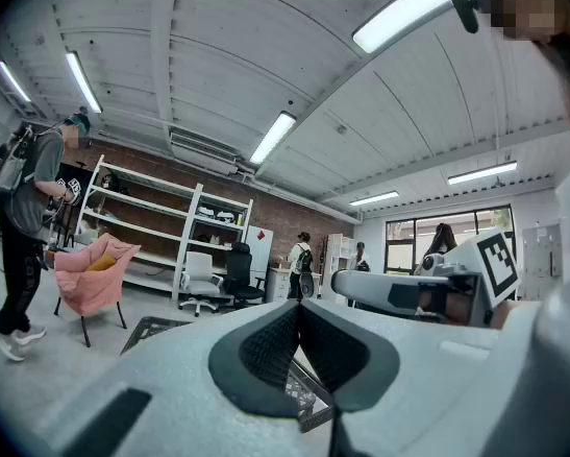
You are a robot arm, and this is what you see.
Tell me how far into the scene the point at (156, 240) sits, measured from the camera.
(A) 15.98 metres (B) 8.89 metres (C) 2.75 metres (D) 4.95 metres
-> (C)
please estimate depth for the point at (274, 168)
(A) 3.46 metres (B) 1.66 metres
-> (A)
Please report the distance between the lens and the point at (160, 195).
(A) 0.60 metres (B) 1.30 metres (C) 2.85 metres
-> (C)
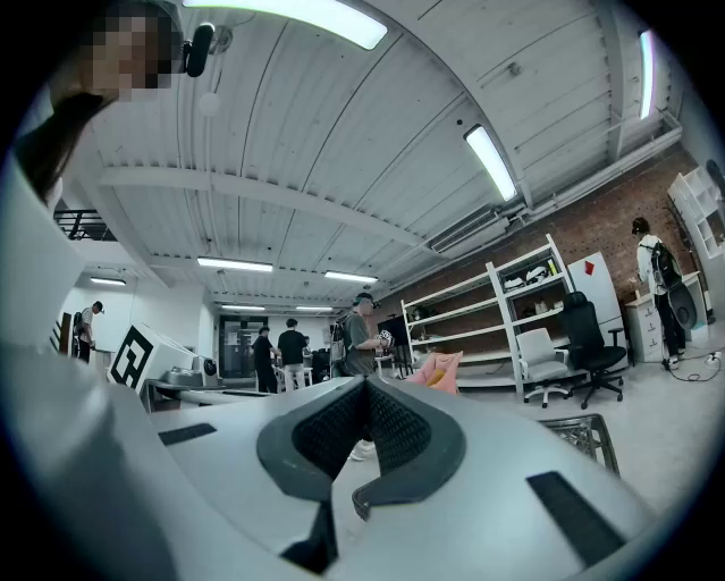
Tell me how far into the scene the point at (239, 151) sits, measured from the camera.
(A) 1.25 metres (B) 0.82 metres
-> (A)
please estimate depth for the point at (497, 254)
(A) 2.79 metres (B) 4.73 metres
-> (A)
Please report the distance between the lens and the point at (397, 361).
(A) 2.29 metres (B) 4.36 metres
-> (B)
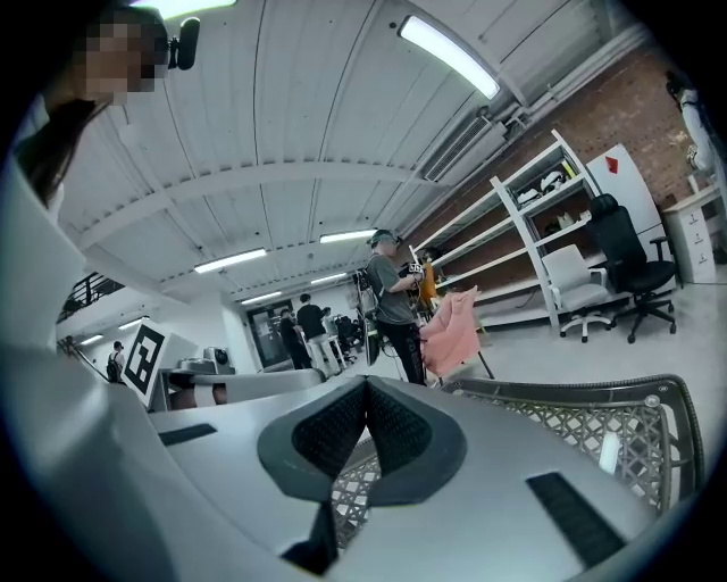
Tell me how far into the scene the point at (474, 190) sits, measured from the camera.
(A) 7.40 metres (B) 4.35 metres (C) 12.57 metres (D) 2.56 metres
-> (D)
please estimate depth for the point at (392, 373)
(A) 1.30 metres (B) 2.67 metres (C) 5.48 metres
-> (B)
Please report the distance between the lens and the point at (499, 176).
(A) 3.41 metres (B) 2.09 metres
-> (B)
